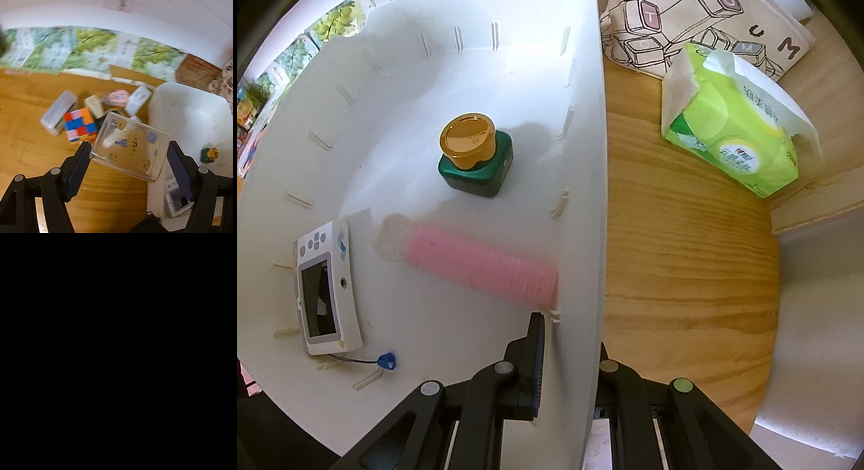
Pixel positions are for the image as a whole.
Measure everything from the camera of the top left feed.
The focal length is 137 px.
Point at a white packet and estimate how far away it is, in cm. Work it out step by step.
Pixel: (139, 99)
Edges: (126, 113), (147, 87)
Apparent size = √((147 - 126)² + (113 - 87)²) = 33 px
Real size ≈ 7.9 cm
Distance = focal length × real size / apparent size = 137 × 7.9 / 33 = 32.8 cm
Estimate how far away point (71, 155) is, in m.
0.26
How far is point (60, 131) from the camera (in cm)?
27.5
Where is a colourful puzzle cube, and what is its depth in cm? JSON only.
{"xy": [80, 125], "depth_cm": 24.3}
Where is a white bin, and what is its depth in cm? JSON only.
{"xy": [190, 102], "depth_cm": 36.5}
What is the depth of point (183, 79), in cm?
45.8
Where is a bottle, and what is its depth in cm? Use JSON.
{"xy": [209, 155], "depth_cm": 29.6}
